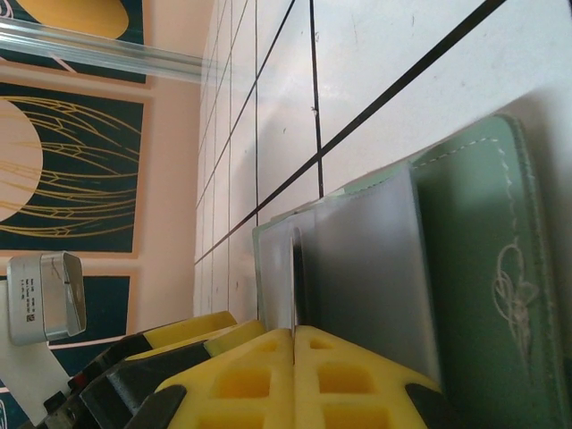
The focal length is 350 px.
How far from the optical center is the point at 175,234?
0.673 m

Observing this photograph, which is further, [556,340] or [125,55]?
[125,55]

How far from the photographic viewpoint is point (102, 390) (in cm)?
13.0

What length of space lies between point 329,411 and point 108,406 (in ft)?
0.357

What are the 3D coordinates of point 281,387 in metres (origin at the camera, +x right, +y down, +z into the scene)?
(-0.001, 0.030, 0.063)

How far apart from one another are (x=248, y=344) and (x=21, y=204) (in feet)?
2.292

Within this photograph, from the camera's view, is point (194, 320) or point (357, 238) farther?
point (194, 320)

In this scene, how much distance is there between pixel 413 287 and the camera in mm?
82

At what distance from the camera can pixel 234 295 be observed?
29.8 centimetres

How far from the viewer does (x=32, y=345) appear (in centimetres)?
17.2

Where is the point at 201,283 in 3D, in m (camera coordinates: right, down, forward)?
(-0.123, 0.096, 0.515)

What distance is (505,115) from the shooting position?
6.7cm

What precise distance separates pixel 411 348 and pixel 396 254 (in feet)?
0.073

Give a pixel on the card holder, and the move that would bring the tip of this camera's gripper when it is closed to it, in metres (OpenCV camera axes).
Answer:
(483, 268), offset (0.036, -0.025, -0.025)

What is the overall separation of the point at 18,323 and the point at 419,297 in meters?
0.175

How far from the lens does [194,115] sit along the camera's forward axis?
0.738m

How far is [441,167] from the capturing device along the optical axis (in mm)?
78

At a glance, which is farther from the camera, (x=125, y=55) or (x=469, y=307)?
(x=125, y=55)
